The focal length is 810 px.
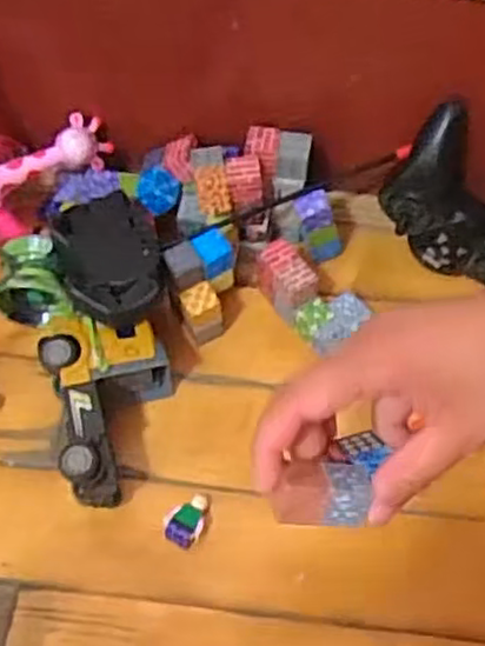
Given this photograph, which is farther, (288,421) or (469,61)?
(469,61)

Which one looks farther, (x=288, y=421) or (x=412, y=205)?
(x=412, y=205)

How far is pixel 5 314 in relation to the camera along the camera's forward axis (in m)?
0.547

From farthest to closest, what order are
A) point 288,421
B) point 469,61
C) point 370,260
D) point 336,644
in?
point 370,260, point 469,61, point 336,644, point 288,421

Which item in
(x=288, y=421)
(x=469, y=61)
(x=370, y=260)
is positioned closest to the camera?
(x=288, y=421)

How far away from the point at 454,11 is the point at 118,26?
19.5 cm

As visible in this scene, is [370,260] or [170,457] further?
[370,260]

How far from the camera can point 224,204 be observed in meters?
0.523

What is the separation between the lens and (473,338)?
12.25 inches

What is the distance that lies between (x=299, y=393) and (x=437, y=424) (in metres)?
0.058

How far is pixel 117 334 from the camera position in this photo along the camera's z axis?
0.495 m

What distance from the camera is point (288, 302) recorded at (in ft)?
1.775

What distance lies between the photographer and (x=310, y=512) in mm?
344

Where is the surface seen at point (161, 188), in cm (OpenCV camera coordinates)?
(-5.3, -8.6, 55.0)

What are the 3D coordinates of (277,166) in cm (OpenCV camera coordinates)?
(2.2, -9.7, 53.4)

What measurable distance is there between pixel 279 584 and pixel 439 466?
168 millimetres

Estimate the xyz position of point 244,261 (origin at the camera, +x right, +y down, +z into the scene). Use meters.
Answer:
(0.002, -0.041, 0.582)

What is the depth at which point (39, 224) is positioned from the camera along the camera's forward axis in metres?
0.575

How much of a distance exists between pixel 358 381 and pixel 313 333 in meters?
0.214

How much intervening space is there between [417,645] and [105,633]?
0.179m

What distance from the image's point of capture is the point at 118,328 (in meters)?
0.492

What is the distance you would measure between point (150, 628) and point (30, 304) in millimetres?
226

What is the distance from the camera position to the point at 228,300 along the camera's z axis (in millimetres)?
575
